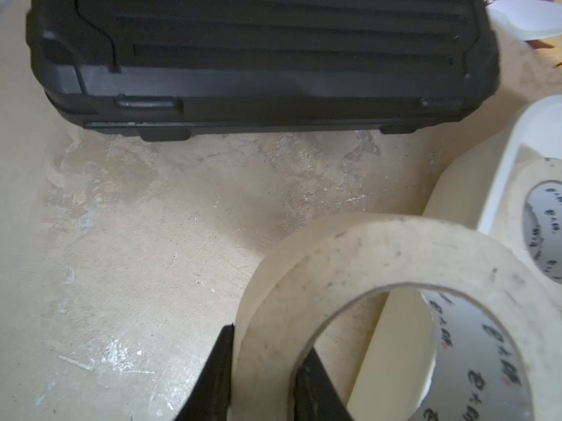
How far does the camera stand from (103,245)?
0.190m

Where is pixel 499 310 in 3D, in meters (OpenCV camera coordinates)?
(0.066, 0.028, 0.076)

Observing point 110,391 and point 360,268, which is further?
point 110,391

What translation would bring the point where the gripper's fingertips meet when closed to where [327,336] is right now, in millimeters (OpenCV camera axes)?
(49, 63, 132)

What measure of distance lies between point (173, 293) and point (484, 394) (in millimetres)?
199

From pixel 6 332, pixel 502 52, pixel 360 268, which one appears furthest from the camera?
pixel 502 52

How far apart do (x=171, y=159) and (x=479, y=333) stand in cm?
22.6

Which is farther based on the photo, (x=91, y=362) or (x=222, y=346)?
(x=91, y=362)

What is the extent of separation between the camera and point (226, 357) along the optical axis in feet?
0.248

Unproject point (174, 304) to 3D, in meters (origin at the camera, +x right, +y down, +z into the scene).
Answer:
(-0.092, 0.076, 0.199)

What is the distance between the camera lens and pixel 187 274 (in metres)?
0.204

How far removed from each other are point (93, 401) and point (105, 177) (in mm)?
170

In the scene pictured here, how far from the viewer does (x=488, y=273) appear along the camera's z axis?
7.6 centimetres

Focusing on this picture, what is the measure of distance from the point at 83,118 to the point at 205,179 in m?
0.097

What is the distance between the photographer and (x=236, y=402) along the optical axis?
67 mm

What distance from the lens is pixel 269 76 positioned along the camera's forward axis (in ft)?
0.537

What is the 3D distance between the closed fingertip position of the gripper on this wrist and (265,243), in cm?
12.9

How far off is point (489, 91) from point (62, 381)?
414 mm

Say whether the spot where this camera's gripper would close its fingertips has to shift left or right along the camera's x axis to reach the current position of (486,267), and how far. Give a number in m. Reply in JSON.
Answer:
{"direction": "right", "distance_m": 0.068}

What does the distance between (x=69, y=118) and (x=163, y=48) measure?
0.082 meters

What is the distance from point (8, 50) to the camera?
0.187 m

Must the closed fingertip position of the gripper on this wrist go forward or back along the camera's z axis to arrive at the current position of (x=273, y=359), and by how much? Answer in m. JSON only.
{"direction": "back", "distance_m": 0.028}

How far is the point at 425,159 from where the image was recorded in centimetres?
28.1

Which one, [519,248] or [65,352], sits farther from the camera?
[519,248]

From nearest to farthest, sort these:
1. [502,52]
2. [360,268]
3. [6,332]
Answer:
[360,268]
[6,332]
[502,52]

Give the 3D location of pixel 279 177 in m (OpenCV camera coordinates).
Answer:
(-0.003, -0.031, 0.234)

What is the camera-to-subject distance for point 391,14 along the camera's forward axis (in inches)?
7.57
